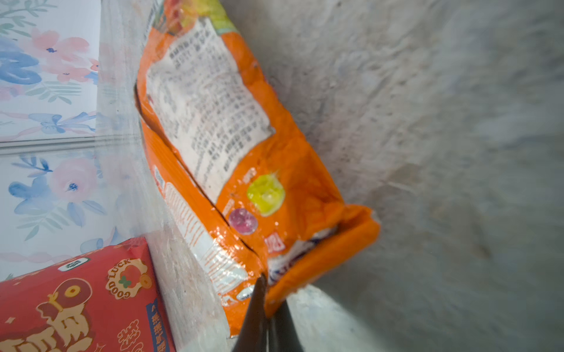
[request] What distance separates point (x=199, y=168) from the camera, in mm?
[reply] The camera is 83mm from point (x=199, y=168).
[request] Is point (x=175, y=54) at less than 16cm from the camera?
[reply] yes
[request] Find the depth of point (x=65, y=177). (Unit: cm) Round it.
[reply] Around 68cm.
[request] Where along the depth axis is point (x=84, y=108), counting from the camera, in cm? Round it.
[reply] Its depth is about 54cm.
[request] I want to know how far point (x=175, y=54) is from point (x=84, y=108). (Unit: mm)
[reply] Roughly 666mm in a straight line.
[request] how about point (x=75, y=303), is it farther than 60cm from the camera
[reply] no
